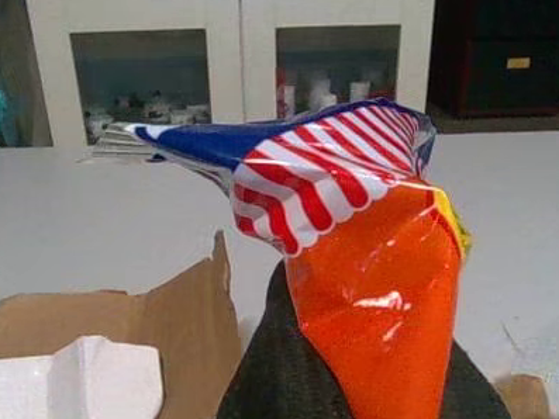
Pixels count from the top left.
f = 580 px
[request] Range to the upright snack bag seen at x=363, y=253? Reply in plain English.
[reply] Close to 7 cm.
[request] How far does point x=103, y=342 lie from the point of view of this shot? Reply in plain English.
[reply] Maybe 27 cm.
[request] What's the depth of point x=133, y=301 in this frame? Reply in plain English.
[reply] Maybe 31 cm.
